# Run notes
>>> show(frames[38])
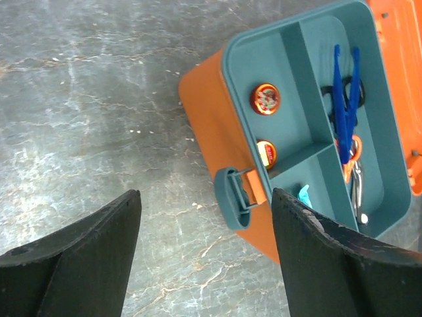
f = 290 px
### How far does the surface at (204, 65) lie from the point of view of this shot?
Roughly 235 mm from the viewpoint.

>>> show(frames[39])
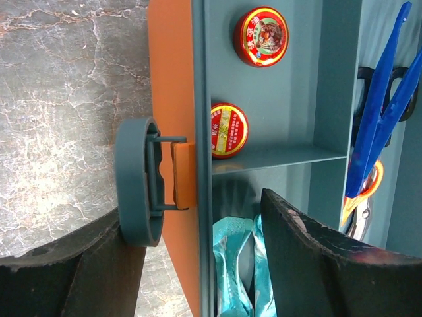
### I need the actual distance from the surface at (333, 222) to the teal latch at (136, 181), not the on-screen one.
That's roughly 114 mm.

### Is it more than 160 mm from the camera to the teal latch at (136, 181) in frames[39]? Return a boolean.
False

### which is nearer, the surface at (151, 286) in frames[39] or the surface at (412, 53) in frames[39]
The surface at (412, 53) in frames[39] is closer.

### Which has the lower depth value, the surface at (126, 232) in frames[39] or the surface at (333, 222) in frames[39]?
The surface at (126, 232) in frames[39] is closer.

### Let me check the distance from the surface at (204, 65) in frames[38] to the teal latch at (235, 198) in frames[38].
It's about 111 mm.

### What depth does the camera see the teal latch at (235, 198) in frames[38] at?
About 216 mm.

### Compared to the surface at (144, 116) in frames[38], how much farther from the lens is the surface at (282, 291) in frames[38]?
Approximately 93 mm.

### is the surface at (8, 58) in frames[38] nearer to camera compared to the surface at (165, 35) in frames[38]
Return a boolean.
True

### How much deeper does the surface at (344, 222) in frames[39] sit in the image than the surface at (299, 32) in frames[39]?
Something like 37 mm.

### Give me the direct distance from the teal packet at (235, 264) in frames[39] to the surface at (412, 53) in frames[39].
Estimated: 161 mm.

